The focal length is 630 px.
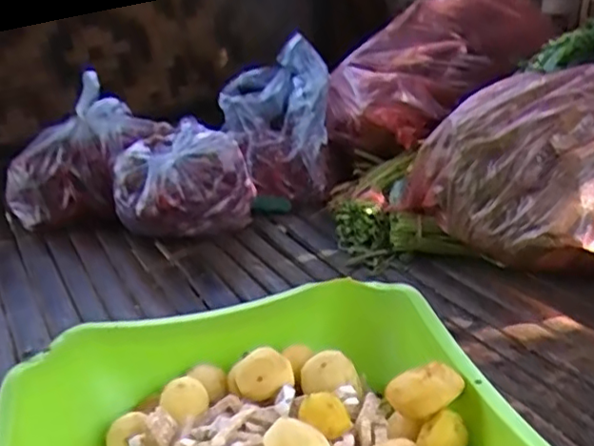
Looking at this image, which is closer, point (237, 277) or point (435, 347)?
point (435, 347)

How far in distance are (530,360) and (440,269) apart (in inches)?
6.31

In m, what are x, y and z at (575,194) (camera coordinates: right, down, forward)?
(0.239, -0.024, 0.542)

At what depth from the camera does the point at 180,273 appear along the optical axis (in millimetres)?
680

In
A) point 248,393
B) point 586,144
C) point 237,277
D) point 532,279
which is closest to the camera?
point 248,393

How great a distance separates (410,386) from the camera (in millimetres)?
369

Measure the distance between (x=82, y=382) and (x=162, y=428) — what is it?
0.271 ft

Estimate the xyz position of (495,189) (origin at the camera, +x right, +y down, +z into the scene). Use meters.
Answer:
(0.183, -0.031, 0.583)

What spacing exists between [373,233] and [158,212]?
0.244 metres

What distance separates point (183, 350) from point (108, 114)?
0.505 meters

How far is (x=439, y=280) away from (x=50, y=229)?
1.729 feet

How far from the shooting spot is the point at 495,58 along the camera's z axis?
2.524 ft

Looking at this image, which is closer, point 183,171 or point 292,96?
point 183,171

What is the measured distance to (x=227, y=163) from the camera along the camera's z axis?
734 millimetres

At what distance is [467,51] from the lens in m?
0.763

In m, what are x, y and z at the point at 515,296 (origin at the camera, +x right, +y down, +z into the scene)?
(0.205, 0.069, 0.592)

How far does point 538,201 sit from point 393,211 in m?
0.167

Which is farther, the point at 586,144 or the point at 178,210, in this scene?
the point at 178,210

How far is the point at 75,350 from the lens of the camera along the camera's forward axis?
1.388 feet

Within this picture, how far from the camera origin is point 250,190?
79.0 centimetres

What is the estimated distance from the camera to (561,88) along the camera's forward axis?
0.597 meters

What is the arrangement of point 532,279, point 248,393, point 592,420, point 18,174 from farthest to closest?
point 18,174 → point 532,279 → point 592,420 → point 248,393

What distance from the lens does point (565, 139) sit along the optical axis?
0.560m
